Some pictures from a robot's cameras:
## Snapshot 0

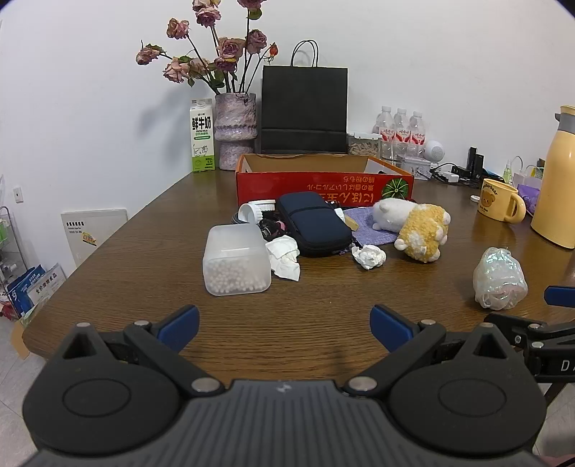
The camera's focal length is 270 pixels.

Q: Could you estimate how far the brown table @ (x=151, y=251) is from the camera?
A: 13.3 in.
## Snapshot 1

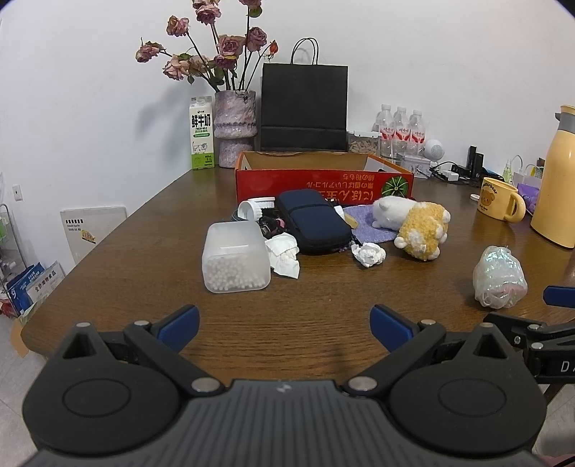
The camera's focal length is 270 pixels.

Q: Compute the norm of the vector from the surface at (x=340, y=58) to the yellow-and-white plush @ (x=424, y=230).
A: 29.3 in.
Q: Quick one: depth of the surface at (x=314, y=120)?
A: 28.9 in.
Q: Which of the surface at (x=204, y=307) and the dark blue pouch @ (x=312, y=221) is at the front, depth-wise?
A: The surface at (x=204, y=307).
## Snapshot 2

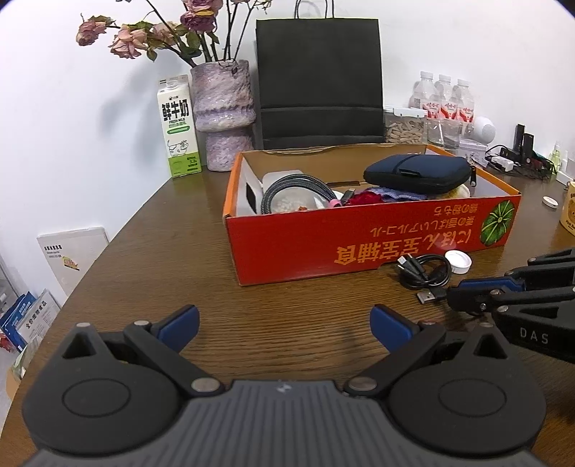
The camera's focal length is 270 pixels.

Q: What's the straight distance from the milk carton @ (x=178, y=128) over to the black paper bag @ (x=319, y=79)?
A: 12.6 in.
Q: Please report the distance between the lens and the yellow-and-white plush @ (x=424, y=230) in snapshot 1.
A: 11.6 in.
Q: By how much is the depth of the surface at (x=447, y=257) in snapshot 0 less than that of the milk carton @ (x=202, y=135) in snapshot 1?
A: 17.1 in.
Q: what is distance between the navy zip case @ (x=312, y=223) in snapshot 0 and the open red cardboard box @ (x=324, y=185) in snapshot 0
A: 5.3 in.
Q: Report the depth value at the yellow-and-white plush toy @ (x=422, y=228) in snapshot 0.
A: 11.7 in.
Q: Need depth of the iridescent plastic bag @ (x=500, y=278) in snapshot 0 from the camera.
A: 7.9 in.
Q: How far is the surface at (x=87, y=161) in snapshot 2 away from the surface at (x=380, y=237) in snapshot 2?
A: 33.1 in.
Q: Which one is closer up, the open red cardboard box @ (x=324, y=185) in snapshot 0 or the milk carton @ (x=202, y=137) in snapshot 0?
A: The open red cardboard box.
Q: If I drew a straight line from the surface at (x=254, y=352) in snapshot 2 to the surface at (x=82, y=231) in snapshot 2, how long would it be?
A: 35.9 in.
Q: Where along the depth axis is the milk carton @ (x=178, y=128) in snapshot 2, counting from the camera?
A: 20.6 in.
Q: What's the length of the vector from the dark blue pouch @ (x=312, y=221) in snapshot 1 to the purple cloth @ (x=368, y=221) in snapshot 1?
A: 4.9 in.
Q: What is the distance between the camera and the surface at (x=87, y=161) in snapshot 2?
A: 25.1 in.
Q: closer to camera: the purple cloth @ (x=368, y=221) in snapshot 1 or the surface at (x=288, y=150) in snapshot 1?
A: The purple cloth @ (x=368, y=221) in snapshot 1.
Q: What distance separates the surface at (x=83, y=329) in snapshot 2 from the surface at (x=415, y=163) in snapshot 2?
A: 12.1 in.
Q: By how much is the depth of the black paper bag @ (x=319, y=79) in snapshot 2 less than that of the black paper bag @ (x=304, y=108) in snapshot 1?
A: 10.0 in.
